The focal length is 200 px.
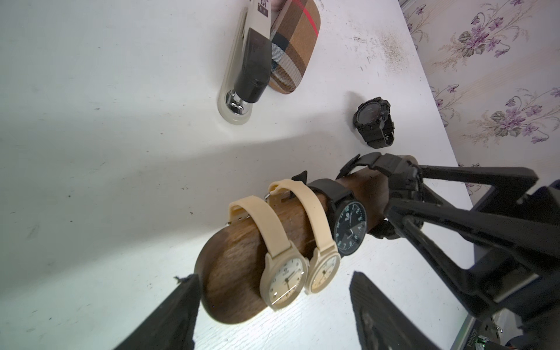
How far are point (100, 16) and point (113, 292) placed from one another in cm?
21.9

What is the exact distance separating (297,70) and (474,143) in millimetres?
602

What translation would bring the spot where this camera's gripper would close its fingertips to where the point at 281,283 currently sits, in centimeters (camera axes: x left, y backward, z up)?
(-0.3, -1.7, -0.9)

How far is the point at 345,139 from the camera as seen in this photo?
30.9 centimetres

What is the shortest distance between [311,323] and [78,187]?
0.244 meters

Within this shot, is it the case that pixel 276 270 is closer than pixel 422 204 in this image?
Yes

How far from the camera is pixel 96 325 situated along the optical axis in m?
0.135

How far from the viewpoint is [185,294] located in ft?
0.263

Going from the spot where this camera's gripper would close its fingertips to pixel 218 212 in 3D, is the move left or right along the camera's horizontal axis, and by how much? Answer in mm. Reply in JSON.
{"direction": "left", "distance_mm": 56}

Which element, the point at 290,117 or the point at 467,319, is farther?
the point at 467,319

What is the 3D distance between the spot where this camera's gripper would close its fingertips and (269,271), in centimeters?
1.3

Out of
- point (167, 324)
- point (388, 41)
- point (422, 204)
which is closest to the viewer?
point (167, 324)

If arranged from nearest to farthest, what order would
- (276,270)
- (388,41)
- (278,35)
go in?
(276,270), (278,35), (388,41)

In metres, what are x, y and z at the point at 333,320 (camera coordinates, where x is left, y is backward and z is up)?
(-0.066, -0.229, -0.162)

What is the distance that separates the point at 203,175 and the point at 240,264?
4.26 inches

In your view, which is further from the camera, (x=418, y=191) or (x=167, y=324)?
(x=418, y=191)

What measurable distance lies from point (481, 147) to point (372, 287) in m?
0.693

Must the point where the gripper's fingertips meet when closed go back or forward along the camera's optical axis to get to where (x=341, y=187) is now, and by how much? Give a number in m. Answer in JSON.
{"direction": "forward", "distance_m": 0.058}

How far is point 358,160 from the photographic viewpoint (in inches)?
7.24

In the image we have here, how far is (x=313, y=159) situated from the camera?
26.6 cm

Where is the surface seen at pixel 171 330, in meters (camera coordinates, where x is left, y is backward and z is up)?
(0.038, -0.070, -0.053)

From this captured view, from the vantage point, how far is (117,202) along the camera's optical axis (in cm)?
15.4

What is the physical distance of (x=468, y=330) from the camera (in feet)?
1.212

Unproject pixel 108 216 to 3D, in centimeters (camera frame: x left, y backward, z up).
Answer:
(12.8, -15.0, -3.2)

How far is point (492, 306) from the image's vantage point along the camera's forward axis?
11.8 cm

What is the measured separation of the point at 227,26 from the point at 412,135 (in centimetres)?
40.9

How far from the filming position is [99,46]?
0.170 metres
